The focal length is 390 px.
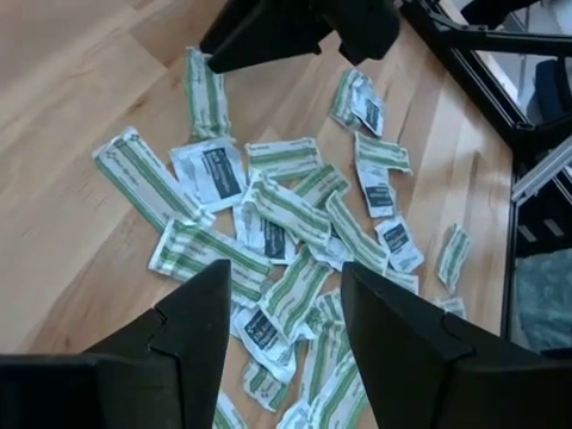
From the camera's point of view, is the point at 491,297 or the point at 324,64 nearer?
the point at 324,64

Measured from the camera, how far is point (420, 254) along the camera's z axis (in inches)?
16.01

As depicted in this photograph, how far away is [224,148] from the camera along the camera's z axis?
29.4 centimetres

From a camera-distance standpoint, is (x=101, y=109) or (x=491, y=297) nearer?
(x=101, y=109)

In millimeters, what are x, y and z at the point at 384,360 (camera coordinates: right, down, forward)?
(20, 30, 81)

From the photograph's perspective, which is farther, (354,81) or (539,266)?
(539,266)

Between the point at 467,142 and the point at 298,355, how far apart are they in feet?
1.411

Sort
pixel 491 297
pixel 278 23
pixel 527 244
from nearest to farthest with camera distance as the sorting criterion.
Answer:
1. pixel 278 23
2. pixel 491 297
3. pixel 527 244

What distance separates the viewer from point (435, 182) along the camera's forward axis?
1.556 ft

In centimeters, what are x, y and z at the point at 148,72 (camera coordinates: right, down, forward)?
(-10.0, -10.3, 27.3)

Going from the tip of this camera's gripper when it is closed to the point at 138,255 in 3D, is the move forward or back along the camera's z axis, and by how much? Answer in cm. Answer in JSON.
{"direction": "forward", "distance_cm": 12.0}

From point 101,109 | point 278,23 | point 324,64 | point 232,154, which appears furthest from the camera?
point 324,64

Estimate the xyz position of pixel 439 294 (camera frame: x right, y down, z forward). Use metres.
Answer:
(0.156, 0.083, 0.408)

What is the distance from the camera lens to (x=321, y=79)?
39.9 cm

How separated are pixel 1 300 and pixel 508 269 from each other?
0.547 meters

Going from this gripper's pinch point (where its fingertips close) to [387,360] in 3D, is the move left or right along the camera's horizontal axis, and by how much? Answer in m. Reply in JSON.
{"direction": "right", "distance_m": 0.020}

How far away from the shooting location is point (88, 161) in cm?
22.7

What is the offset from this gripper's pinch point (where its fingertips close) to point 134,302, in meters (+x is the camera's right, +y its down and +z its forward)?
(-0.090, 0.032, 0.110)

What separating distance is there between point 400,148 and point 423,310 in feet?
1.293

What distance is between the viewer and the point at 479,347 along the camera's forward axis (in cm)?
6.3

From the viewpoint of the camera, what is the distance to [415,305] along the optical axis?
0.079 meters

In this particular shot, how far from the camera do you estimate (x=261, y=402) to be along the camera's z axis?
0.820 feet

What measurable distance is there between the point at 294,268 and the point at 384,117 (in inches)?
9.46

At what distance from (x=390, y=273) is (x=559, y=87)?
236.2 cm

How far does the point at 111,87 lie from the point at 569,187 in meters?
0.767

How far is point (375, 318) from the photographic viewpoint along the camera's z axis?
0.084 meters

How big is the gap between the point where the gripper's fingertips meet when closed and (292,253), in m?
0.190
